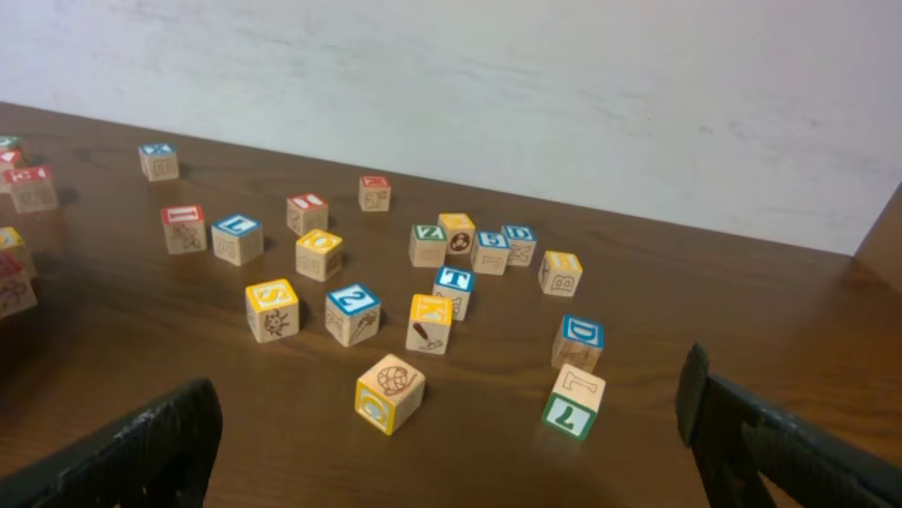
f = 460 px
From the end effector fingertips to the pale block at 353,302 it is 244 mm.
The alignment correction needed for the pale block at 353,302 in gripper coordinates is 69 mm left and 98 mm down.
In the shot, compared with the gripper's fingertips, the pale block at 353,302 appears higher.
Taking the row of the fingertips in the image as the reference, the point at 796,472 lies below it.
